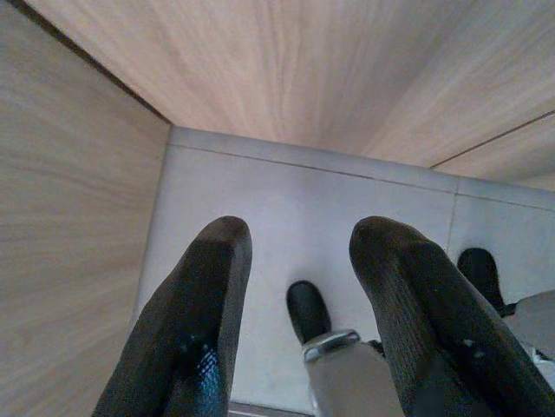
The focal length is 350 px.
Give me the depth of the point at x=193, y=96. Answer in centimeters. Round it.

I'd say 49 centimeters.

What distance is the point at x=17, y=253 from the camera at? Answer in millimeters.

That's 368 millimeters.

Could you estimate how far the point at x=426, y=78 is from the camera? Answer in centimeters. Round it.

I'd say 32 centimeters.

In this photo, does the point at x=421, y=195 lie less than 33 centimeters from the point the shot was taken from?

nope

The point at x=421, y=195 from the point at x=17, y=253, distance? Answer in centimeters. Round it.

Approximately 64 centimeters.

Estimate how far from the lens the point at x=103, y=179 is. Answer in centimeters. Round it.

Maybe 50 centimeters.

